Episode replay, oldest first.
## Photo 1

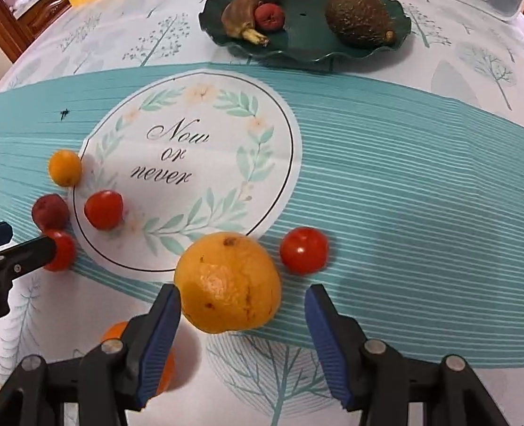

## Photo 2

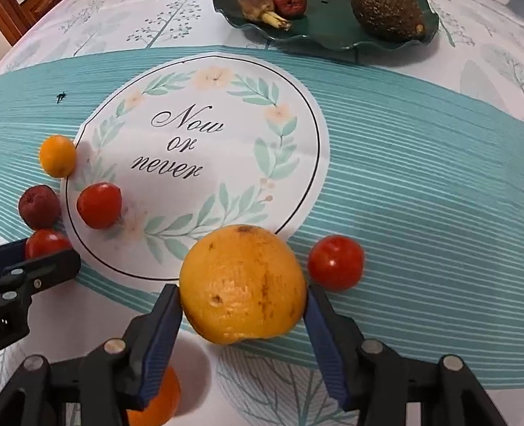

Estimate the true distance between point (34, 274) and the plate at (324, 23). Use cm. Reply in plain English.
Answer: Estimated: 30.1 centimetres.
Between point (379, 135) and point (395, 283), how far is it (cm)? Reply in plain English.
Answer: They're about 9.8 centimetres apart.
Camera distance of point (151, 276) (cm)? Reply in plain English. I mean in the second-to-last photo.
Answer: Roughly 17.6 centimetres from the viewpoint.
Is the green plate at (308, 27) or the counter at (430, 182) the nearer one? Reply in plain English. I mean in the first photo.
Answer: The counter is closer to the camera.
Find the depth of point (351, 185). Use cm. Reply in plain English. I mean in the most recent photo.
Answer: Around 16.6 centimetres.
